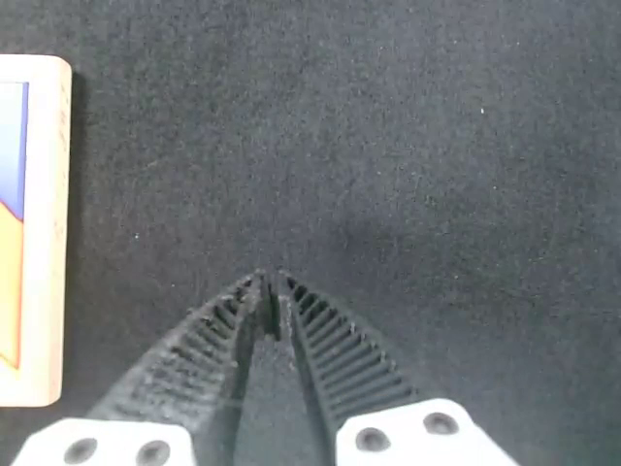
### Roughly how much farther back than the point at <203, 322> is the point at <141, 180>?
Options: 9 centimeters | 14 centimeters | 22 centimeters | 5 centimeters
5 centimeters

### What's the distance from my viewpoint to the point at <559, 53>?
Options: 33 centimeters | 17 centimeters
17 centimeters

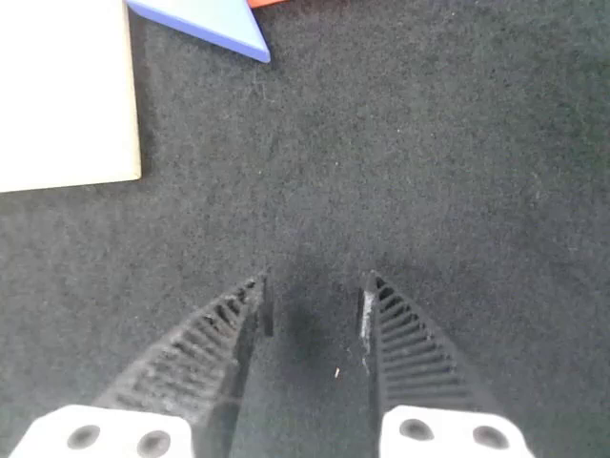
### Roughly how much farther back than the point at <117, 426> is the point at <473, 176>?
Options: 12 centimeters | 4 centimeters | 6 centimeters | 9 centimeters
9 centimeters

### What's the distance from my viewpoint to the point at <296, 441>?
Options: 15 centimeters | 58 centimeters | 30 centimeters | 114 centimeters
15 centimeters

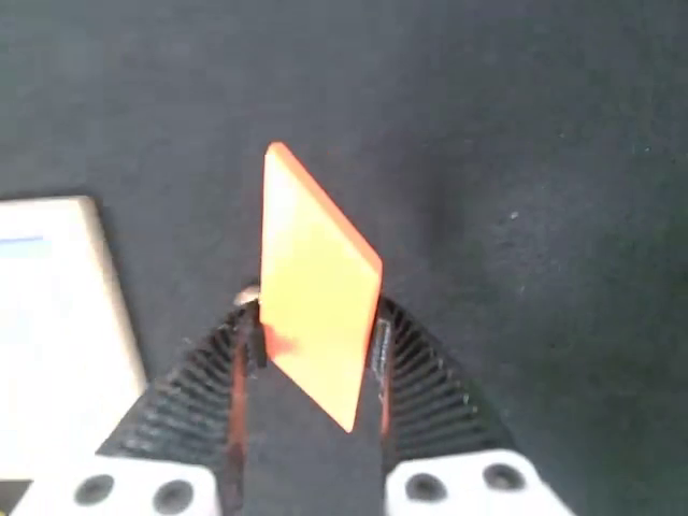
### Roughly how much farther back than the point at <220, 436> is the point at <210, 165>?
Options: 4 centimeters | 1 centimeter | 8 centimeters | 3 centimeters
8 centimeters

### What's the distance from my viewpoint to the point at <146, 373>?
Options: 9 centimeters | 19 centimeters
19 centimeters

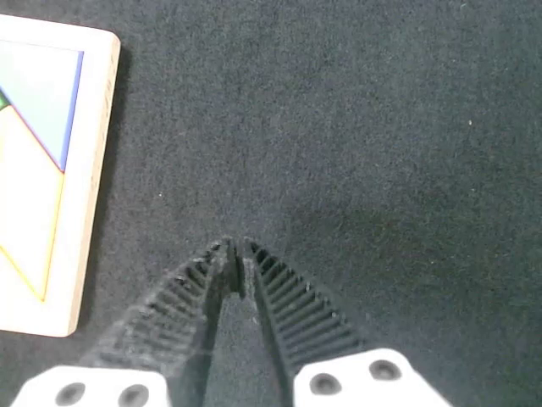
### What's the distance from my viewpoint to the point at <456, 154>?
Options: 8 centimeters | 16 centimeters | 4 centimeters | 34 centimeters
16 centimeters

